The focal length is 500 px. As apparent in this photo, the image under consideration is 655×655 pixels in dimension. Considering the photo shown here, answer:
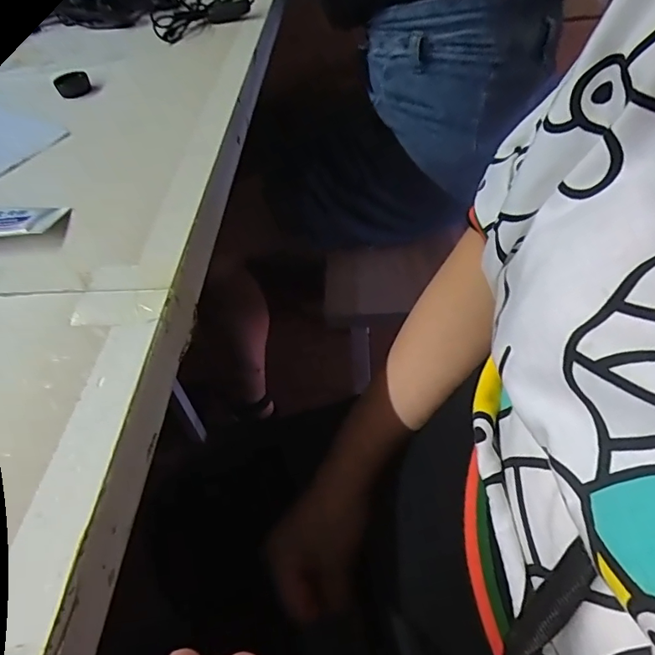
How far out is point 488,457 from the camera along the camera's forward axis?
0.761ft

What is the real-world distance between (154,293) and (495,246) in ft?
0.617

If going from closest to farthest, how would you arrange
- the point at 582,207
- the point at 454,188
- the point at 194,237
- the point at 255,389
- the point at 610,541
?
the point at 610,541
the point at 582,207
the point at 194,237
the point at 454,188
the point at 255,389

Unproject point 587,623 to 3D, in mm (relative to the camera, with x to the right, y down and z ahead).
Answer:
(89, 101, 170)

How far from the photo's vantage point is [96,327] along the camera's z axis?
0.247 meters

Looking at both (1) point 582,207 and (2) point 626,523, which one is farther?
(1) point 582,207

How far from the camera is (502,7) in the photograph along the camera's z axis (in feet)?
1.772

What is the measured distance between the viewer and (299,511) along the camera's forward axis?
0.338 m

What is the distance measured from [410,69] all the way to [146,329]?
1.587ft

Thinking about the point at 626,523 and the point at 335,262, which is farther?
the point at 335,262

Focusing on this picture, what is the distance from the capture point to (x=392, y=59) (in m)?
0.596

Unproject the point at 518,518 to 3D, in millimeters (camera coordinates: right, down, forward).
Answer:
(81, 80, 210)

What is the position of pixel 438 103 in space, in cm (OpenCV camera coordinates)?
(13.0, -26.2, 58.1)

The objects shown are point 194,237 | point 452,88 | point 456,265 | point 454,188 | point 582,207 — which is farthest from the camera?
point 454,188

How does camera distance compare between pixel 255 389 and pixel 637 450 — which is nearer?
pixel 637 450

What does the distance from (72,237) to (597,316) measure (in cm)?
28.5

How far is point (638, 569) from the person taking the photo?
137 mm

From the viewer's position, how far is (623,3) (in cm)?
18.7

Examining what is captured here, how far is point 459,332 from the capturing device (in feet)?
1.167

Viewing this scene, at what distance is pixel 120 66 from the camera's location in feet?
1.545

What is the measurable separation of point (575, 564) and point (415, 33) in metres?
0.563

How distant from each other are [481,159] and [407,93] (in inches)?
4.70

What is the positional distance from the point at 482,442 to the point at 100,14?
0.594 m
